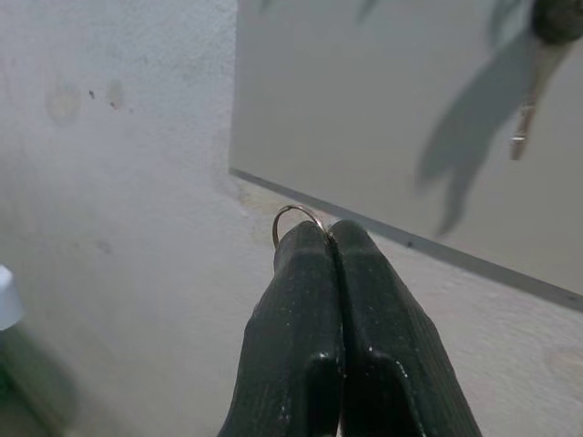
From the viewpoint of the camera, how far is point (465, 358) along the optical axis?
0.224 metres

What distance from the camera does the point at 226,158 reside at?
0.930 ft

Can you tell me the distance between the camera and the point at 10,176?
0.520 metres

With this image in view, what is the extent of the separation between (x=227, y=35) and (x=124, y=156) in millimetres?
174

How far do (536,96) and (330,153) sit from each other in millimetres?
109

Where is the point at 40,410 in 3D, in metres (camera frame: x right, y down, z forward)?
(-0.592, 0.464, 0.868)

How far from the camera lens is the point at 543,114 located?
0.163m

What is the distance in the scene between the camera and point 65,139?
16.09 inches

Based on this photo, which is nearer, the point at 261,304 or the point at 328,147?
the point at 261,304

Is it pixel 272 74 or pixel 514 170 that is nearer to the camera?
pixel 514 170

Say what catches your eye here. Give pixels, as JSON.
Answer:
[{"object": "thin key ring", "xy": [294, 216]}]

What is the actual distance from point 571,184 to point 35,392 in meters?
1.088

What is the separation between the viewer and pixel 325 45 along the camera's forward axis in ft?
0.685

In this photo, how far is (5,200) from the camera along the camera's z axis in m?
0.557

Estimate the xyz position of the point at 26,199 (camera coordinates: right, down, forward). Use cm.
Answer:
(-37.3, -2.0, 51.6)

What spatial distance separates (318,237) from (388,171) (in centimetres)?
13.8

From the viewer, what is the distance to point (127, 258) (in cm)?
41.6
